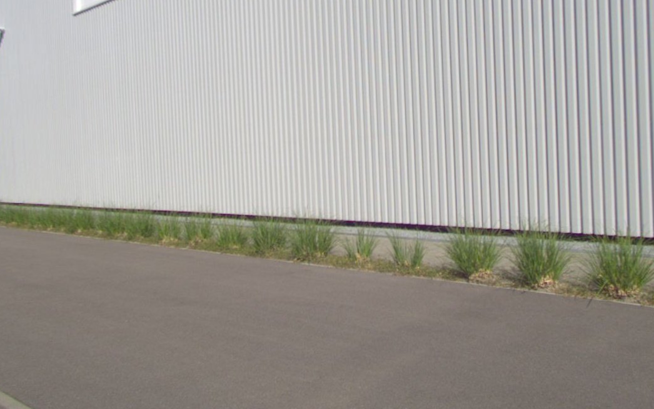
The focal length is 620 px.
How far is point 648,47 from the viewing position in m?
7.45

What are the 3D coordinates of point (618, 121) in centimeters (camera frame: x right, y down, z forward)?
(371, -103, 783)

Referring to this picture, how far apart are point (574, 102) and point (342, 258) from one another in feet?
12.1

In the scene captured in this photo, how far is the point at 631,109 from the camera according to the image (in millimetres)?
7733

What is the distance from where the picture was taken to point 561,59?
321 inches

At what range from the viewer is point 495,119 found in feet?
29.3

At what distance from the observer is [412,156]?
10034 mm

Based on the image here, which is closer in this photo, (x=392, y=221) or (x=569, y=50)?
(x=569, y=50)

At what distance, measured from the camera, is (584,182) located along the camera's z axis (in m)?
8.20

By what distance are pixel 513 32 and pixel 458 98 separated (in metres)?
1.25

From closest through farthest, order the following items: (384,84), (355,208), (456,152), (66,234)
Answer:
(456,152), (384,84), (355,208), (66,234)

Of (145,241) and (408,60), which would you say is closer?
(408,60)

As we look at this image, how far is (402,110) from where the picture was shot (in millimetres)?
10074

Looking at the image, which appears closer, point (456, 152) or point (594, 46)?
point (594, 46)

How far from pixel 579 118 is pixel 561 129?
10.6 inches

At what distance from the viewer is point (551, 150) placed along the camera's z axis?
846 centimetres

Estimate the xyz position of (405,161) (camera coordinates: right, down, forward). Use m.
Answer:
(1.29, -0.70, 10.10)

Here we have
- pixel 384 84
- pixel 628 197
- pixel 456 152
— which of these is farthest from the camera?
pixel 384 84

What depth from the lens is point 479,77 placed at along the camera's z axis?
9.06 meters

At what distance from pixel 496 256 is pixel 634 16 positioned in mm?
3569

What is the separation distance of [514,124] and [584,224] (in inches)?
64.4

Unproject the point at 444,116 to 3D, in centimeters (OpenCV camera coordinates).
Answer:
(182, -133, 954)

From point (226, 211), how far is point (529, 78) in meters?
7.23
